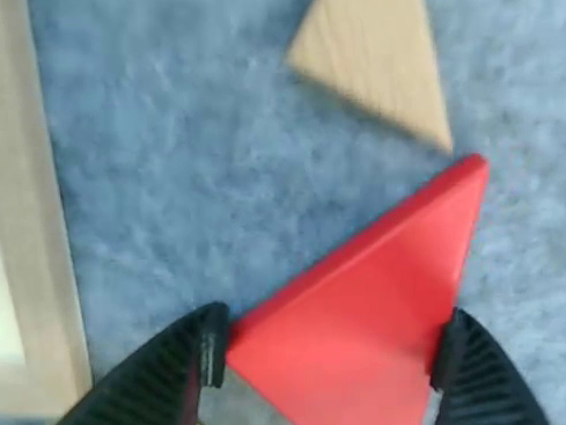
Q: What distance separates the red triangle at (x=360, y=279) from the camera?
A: ~107 mm.
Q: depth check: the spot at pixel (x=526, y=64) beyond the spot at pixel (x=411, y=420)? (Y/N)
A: N.
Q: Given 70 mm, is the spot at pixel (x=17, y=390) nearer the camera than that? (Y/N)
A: N.
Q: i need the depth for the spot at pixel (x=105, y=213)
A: ~112 mm.
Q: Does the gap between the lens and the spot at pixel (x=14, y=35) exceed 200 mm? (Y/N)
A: N.
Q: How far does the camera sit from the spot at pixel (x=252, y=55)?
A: ~98 mm.
